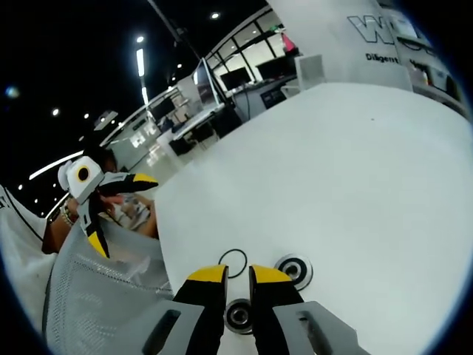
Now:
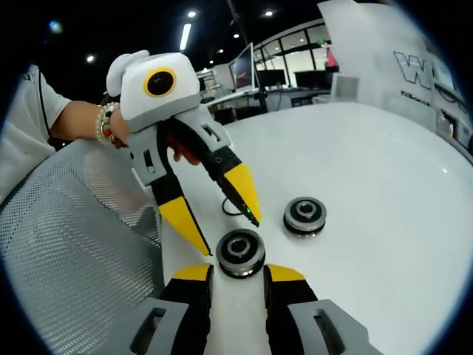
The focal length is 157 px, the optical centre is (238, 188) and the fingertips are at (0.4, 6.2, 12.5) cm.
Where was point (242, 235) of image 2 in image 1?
[242, 306]
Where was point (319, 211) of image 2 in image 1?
[305, 270]
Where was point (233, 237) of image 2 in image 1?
[234, 307]
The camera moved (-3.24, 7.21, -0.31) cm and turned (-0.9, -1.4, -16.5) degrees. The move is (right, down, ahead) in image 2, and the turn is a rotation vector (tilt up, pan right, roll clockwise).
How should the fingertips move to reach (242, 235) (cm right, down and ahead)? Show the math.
In image 1: (242, 306)
Lens distortion: too large to triangulate
Estimated depth ≈ 13.2 cm
Right of the camera ≈ 0.4 cm
Down from the camera ≈ 4.1 cm
From the fingertips = (right, down, depth) − fingertips = (0.4, 4.1, 13.2) − (0.4, 6.2, 12.5) = (0.0, -2.1, 0.7) cm
Between the fingers? no
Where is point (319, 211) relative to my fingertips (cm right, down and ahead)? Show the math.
In image 1: (305, 270)
Lens distortion: too large to triangulate
Estimated depth ≈ 13.1 cm
Right of the camera ≈ 7.6 cm
Down from the camera ≈ 2.2 cm
From the fingertips = (right, down, depth) − fingertips = (7.6, 2.2, 13.1) − (0.4, 6.2, 12.5) = (7.2, -4.0, 0.6) cm
Between the fingers? no
